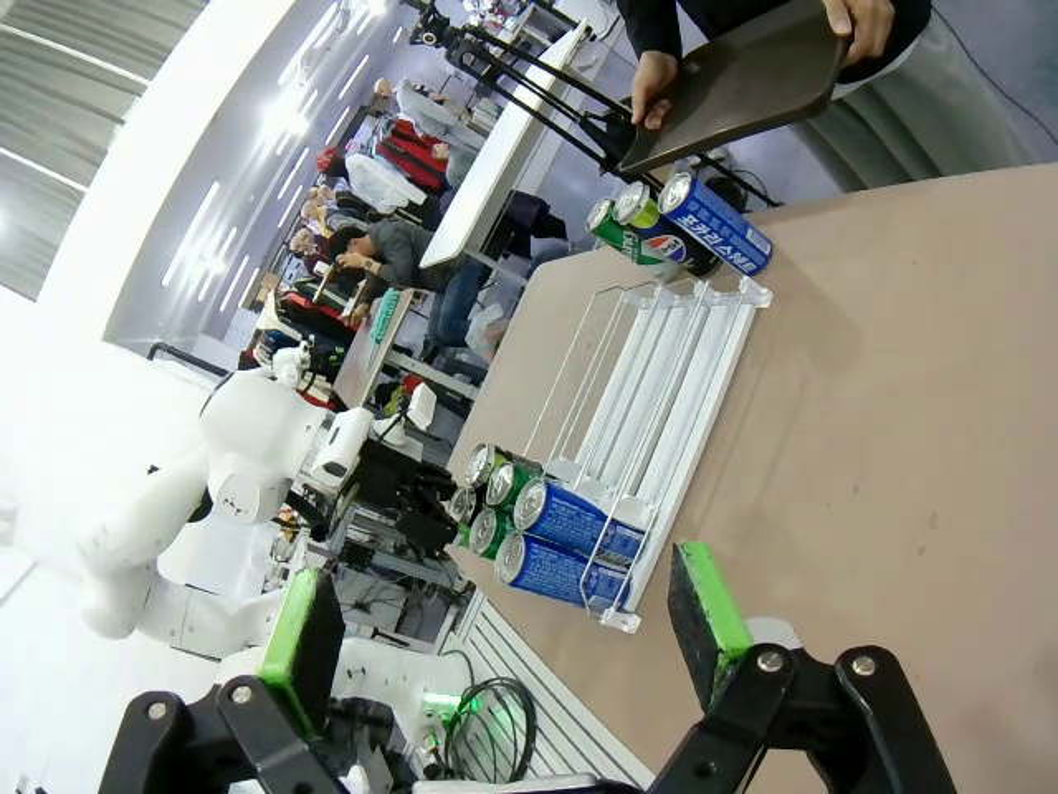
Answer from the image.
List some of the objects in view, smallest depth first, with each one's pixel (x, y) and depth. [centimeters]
- blue can: [523, 561]; 53.4 cm
- blue can: [546, 510]; 54.0 cm
- blue can: [685, 200]; 57.0 cm
- green can: [490, 528]; 61.1 cm
- green can: [506, 482]; 62.0 cm
- green can: [463, 505]; 67.5 cm
- green can: [600, 220]; 71.3 cm
- white wire rack: [642, 382]; 72.4 cm
- white table: [478, 202]; 204.5 cm
- white plastic bag: [478, 338]; 245.1 cm

